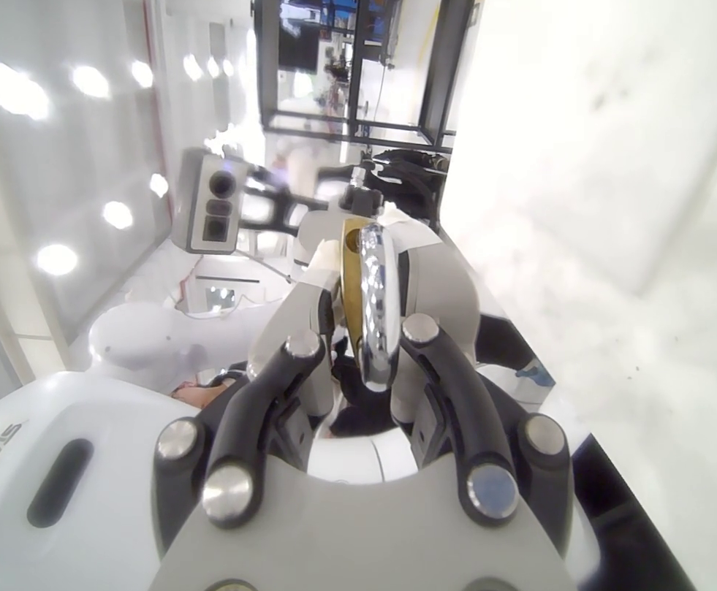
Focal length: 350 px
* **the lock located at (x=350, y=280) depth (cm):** 10.7
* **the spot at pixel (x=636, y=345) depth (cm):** 22.9
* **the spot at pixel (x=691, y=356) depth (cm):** 19.2
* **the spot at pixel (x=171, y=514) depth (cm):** 6.7
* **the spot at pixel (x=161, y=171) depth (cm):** 535.3
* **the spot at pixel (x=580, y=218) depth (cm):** 27.9
